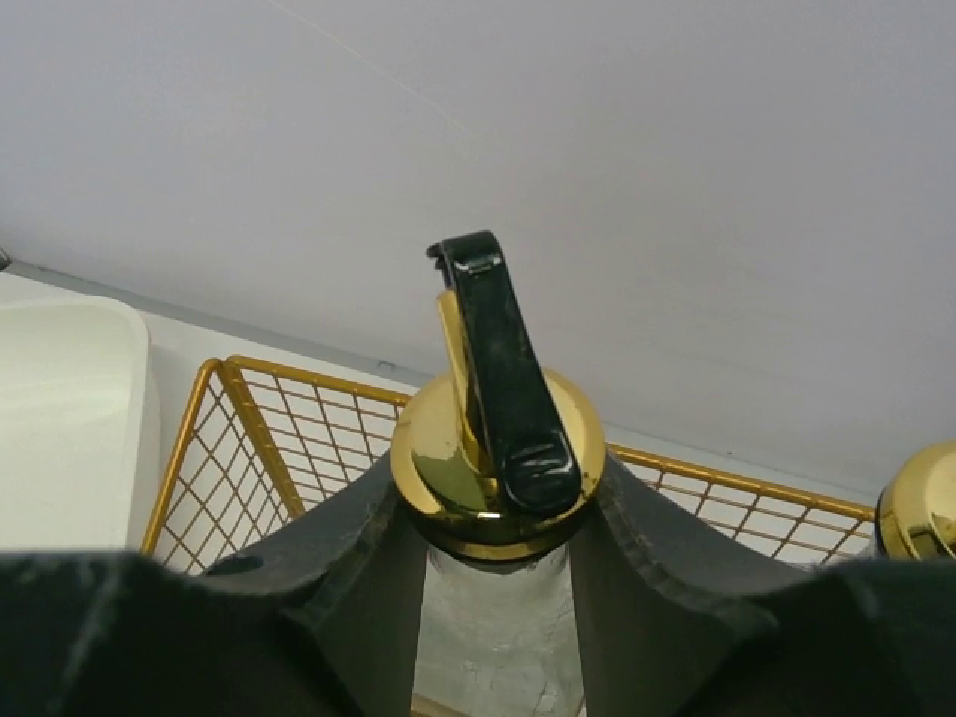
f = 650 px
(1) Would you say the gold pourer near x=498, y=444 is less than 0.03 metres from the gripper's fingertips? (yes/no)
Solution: No
